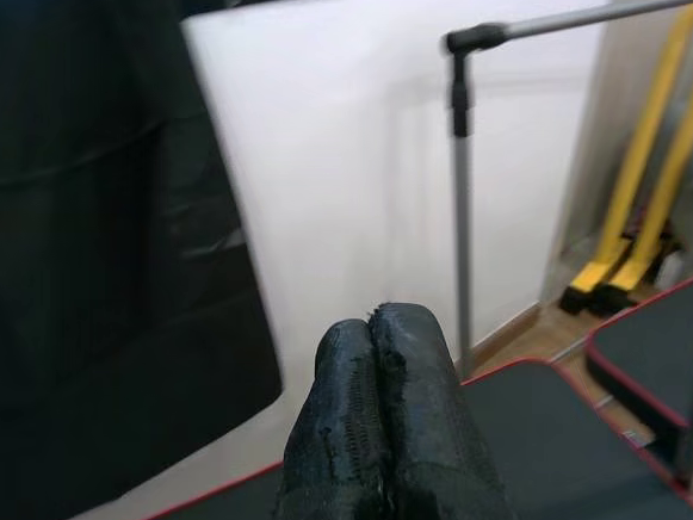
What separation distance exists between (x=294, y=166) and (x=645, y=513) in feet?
1.53

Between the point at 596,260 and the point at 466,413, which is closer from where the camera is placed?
the point at 466,413

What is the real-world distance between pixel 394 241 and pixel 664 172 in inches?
29.22

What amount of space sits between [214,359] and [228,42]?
12.84 inches

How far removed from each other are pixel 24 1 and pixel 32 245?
0.561ft

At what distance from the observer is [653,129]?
0.99 m

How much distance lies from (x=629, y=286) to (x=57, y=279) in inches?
47.05

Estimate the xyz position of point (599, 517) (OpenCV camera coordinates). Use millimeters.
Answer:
(209, 213, 401)

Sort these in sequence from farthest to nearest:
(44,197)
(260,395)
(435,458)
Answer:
(260,395)
(44,197)
(435,458)

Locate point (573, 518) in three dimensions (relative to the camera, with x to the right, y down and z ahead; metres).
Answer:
(0.188, 0.214, 0.402)

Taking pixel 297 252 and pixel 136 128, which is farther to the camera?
pixel 297 252

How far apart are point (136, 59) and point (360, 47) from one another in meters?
0.26

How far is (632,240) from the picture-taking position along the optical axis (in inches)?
47.56

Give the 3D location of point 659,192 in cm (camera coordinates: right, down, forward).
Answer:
(70.8, -15.3, 108.3)

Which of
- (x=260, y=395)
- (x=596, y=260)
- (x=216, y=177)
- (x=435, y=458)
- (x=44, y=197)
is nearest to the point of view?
(x=435, y=458)

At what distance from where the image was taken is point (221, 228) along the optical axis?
46.7cm

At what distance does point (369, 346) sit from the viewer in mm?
83

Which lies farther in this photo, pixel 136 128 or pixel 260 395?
pixel 260 395

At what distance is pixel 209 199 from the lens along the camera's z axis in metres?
0.45

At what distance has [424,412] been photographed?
6.6 centimetres

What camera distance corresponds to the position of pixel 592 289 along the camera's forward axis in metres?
1.17

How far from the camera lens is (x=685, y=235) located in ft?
3.50

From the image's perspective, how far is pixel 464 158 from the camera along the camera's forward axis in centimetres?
57.4
